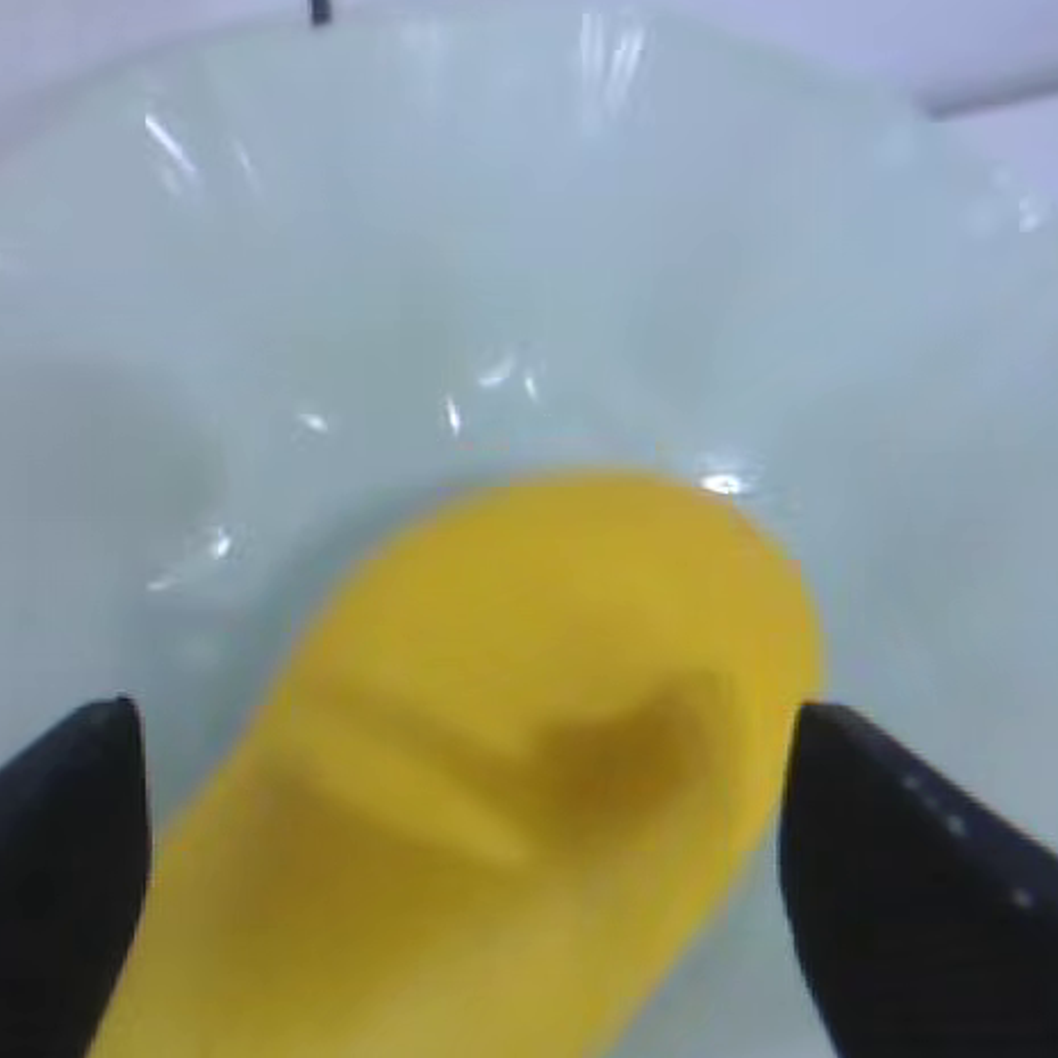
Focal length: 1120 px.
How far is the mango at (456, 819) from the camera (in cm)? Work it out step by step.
True size: about 6.0 cm
Edges: (273, 691), (668, 968)
Size in pixels = sqrt((668 - 273)^2 + (968 - 691)^2) = 482 px
Distance = focal length * true size / size in pixels = 1120 * 6.0 / 482 = 13.9 cm
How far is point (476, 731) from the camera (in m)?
0.137
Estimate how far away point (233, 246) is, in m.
0.172
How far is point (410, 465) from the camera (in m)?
0.198
